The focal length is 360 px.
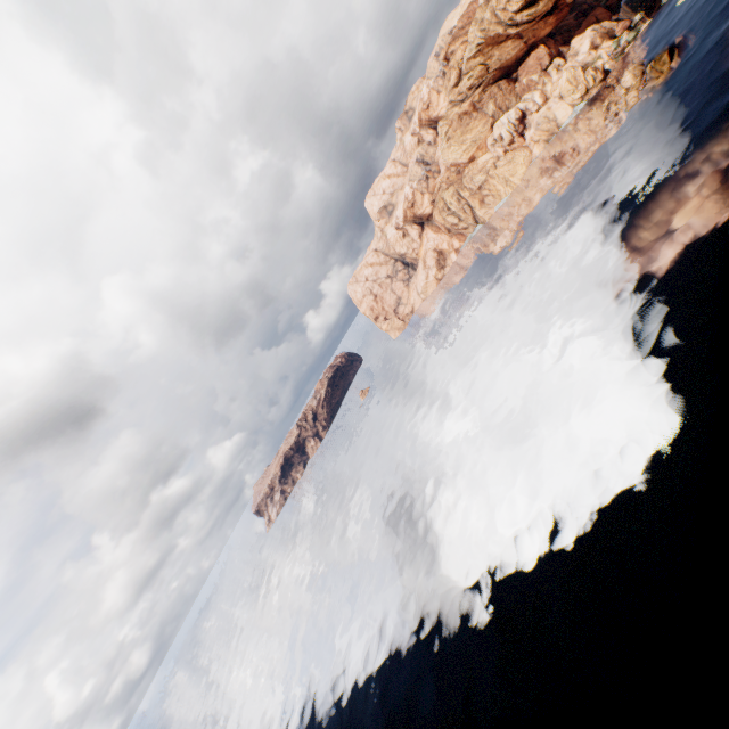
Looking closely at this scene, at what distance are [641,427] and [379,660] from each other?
41.5 metres

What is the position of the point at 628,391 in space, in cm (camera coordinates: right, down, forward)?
(2446, 248, 3381)

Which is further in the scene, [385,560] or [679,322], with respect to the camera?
[385,560]

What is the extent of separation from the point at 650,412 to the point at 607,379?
6564 mm

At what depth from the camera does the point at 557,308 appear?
51875 millimetres

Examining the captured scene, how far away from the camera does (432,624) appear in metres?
40.9

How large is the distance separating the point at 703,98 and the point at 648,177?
1104 cm

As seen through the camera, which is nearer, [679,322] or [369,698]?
[679,322]

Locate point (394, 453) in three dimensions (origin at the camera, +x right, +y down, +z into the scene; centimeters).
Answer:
(659, 1953, 7962)

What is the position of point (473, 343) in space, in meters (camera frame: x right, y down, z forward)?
(21.71, -4.21, 72.75)

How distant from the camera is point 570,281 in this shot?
5269cm

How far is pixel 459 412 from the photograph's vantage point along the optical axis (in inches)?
2450

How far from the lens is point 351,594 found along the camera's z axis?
206 ft

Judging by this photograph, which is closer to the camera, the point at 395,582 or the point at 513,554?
the point at 513,554

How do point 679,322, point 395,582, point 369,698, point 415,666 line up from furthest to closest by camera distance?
1. point 395,582
2. point 369,698
3. point 415,666
4. point 679,322

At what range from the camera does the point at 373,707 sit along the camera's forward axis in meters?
42.5

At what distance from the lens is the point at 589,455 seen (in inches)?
1336

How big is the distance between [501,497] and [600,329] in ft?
72.8

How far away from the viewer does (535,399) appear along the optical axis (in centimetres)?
4550

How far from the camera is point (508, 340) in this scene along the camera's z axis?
6022 cm

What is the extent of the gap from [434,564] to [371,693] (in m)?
16.6

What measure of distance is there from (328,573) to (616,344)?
229 feet

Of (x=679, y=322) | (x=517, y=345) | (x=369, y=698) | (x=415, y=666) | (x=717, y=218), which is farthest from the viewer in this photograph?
(x=517, y=345)
